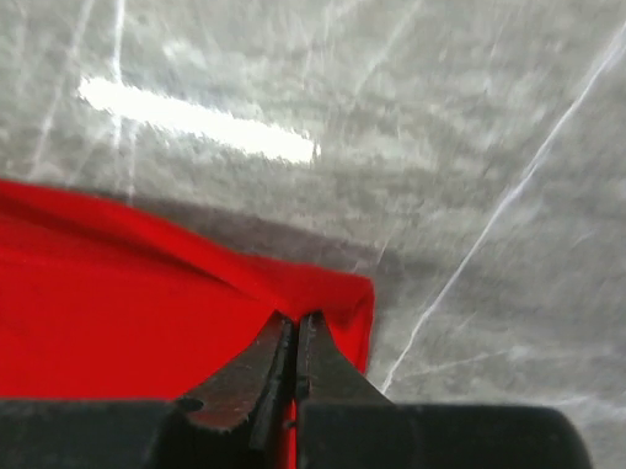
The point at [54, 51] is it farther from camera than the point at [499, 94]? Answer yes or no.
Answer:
yes
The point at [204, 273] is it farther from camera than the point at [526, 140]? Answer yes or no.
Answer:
yes
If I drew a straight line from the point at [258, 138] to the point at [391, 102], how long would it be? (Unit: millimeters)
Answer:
I get 59 mm.
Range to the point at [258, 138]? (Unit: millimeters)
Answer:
About 213 mm.
